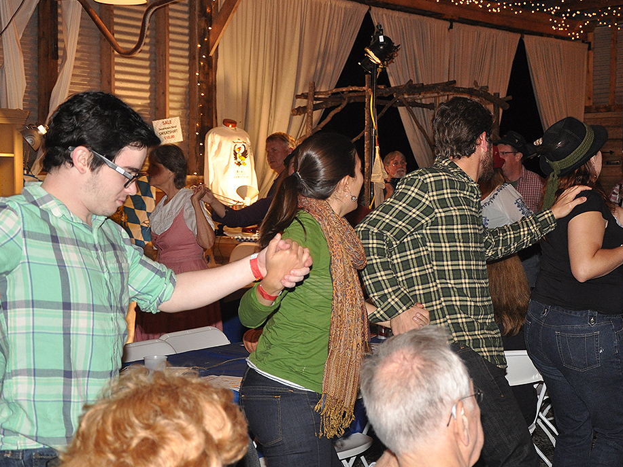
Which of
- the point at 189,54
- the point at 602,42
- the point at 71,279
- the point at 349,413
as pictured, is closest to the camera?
the point at 71,279

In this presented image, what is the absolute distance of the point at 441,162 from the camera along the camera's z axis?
105 inches

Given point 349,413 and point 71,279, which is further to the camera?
point 349,413

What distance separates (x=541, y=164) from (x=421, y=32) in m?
7.42

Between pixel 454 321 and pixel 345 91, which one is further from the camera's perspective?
pixel 345 91

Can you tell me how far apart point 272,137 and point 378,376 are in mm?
4229

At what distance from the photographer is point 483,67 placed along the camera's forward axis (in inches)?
426

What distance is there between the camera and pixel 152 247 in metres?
6.67

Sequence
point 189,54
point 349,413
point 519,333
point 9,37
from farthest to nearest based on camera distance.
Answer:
point 189,54 → point 9,37 → point 519,333 → point 349,413

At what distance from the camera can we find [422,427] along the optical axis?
1431mm

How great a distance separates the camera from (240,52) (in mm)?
8308

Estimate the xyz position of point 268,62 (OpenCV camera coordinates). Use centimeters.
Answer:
(-51, -206, 856)

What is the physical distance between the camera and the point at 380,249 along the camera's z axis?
8.53 ft

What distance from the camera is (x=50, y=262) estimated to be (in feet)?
5.30

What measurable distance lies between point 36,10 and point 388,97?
4961 mm

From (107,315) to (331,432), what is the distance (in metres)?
0.86

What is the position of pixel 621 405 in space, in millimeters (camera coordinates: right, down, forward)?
(1184, 658, 2683)

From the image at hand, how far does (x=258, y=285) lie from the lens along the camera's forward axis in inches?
81.0

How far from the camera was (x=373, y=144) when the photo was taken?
6237mm

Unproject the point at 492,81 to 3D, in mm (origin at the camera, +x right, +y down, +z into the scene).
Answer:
(2787, -2340, 10929)

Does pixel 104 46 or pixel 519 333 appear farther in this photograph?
pixel 104 46

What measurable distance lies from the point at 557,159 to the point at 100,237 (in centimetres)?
189

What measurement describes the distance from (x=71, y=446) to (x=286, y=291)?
1.18 meters
